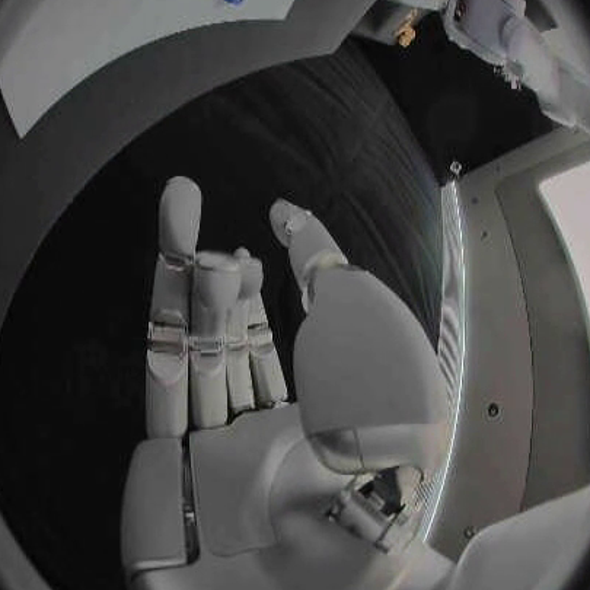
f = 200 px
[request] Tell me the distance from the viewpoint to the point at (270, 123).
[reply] 0.738 metres.
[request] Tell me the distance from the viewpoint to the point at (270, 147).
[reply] 0.718 metres.
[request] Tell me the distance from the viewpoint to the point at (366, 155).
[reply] 1.112 metres.
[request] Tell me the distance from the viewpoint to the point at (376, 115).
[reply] 1.366 metres.
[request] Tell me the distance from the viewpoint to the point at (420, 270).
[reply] 1.207 metres.
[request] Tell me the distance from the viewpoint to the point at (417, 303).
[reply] 1.084 metres.
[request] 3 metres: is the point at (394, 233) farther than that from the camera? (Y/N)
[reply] N.
